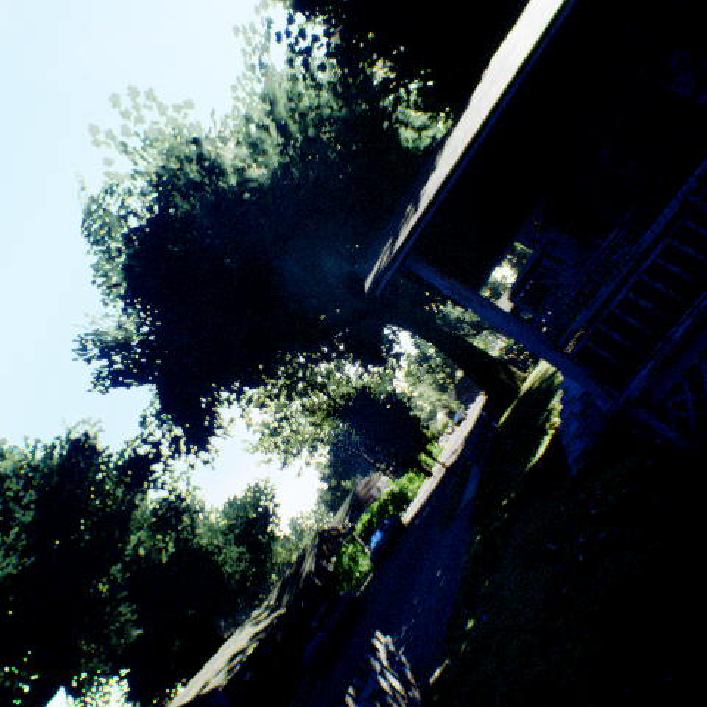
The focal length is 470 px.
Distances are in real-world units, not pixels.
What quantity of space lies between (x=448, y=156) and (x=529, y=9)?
545 centimetres

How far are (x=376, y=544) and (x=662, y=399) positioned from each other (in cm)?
3067

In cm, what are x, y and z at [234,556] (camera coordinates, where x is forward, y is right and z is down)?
(5195, -1301, 2208)

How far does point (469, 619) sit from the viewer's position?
9.12 metres

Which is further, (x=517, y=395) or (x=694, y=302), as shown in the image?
(x=517, y=395)

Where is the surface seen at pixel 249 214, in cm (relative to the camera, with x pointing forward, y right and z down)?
(2416, -542, -726)

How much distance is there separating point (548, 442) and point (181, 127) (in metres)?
24.7

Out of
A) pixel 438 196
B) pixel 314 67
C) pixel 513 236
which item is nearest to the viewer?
pixel 438 196

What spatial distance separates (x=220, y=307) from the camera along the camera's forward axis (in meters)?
25.3

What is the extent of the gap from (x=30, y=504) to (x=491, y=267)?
1196 inches

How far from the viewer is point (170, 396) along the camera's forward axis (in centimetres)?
3133

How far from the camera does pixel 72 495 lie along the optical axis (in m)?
29.7

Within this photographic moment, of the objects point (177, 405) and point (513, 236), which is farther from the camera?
point (177, 405)

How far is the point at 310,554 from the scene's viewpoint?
153 feet

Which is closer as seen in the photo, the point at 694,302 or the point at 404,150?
the point at 694,302

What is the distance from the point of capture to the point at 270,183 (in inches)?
975

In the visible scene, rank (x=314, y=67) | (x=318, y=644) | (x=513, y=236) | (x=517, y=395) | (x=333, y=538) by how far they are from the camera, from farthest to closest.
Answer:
(x=333, y=538) > (x=517, y=395) > (x=318, y=644) > (x=314, y=67) > (x=513, y=236)

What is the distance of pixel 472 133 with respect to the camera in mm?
6128

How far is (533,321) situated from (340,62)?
4633 centimetres

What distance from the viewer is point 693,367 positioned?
7943 mm

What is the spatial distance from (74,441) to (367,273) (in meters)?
30.8

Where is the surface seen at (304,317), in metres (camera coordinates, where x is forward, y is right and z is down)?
(23.71, -2.51, -1.85)

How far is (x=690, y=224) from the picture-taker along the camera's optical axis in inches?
229
